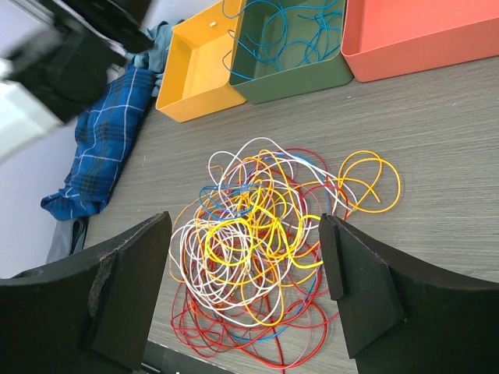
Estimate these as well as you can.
[INFO] the orange bin at x=382, y=38 offset from gripper (L/R) (centimeters): 18.0 to the right
[INFO] the green tray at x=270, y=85 offset from gripper (L/R) (centimeters): 3.1 to the right
[INFO] the green tray forward separation from the fingertips along the gripper's axis (centimeters): 32.1
[INFO] the orange bin at x=382, y=38 distance along gripper axis (centimeters): 33.6
